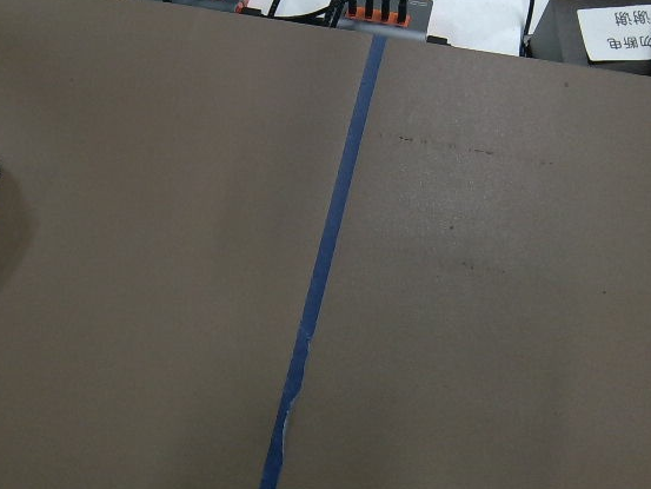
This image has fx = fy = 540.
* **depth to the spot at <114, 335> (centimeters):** 34.7
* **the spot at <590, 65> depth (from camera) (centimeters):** 41.4
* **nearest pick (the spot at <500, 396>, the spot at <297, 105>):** spot at <500, 396>
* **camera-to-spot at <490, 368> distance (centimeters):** 32.8
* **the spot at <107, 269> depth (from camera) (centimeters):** 35.9
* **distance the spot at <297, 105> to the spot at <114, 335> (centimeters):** 19.7
